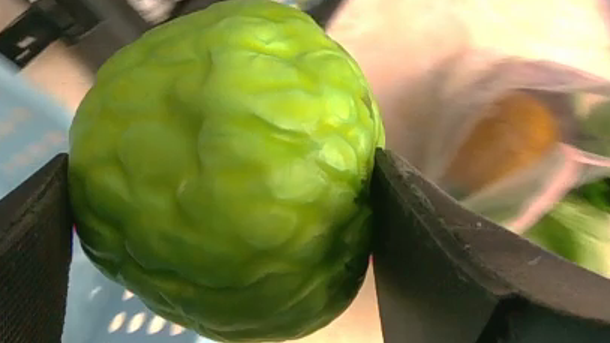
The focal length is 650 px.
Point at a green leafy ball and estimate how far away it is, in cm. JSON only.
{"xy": [228, 134], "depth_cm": 11.5}
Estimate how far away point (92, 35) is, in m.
0.292
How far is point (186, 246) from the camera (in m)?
0.115
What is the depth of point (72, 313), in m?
0.292
